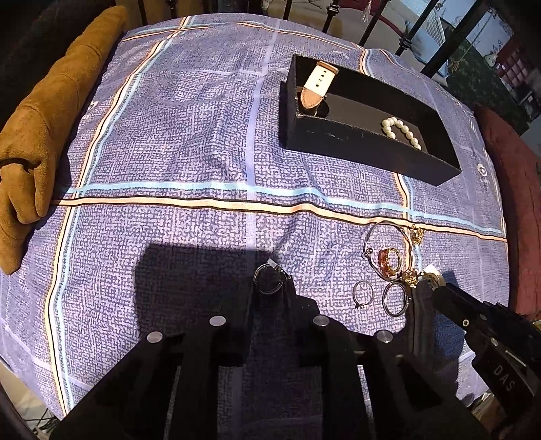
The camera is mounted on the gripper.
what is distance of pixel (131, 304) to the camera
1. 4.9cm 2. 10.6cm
2. 10.6cm
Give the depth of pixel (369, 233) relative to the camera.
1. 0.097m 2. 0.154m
2. 0.154m
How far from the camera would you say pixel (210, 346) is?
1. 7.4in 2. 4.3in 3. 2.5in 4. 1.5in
3. 2.5in
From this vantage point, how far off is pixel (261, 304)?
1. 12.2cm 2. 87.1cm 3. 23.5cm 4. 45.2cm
1. 12.2cm
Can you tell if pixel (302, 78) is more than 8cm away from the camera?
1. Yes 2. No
1. Yes
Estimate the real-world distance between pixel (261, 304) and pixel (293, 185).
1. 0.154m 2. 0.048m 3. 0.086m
3. 0.086m
